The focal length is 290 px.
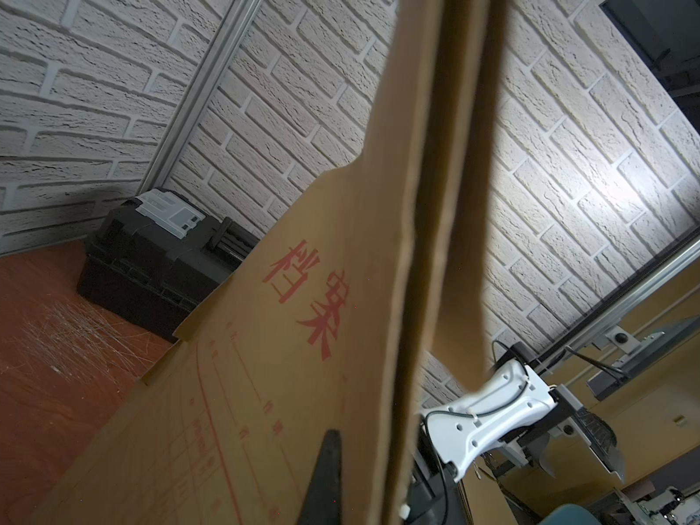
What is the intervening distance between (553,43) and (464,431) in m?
0.671

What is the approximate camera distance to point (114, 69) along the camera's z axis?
1.541ft

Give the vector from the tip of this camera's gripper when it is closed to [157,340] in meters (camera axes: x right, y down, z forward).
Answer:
(-0.358, 0.084, 0.447)

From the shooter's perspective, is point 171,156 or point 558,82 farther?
point 171,156

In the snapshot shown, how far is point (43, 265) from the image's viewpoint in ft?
1.640

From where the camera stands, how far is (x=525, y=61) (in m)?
0.592

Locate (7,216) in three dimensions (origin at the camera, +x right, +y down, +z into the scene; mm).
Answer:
(-544, -68, 459)

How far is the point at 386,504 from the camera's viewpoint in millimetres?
62

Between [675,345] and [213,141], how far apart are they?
1.022 m

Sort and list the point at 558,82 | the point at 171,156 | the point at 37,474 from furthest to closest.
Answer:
the point at 171,156, the point at 558,82, the point at 37,474

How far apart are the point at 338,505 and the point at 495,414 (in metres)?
0.405

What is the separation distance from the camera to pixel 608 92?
23.43 inches

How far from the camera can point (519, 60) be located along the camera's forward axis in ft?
1.942

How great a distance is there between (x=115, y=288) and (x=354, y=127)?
54.2cm

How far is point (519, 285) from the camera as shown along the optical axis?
726 mm

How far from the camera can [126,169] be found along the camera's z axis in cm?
63.0

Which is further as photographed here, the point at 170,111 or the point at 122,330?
the point at 170,111

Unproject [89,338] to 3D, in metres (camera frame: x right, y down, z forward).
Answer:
(-0.418, 0.115, 0.462)

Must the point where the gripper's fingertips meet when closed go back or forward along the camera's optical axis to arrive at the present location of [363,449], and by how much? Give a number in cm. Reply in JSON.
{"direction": "back", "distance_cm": 2.2}

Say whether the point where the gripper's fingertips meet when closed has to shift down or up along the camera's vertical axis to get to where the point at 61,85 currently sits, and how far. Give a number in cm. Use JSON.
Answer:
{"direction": "up", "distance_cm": 28.7}

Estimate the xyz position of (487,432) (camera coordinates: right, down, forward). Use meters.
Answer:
(0.178, 0.208, 0.381)

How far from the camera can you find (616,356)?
720 mm

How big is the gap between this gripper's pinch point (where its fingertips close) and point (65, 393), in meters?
0.499

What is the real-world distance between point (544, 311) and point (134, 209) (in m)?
0.900

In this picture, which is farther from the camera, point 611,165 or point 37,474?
point 611,165

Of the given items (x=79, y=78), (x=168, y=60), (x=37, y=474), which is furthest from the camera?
(x=168, y=60)

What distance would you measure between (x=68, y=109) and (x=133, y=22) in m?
0.157
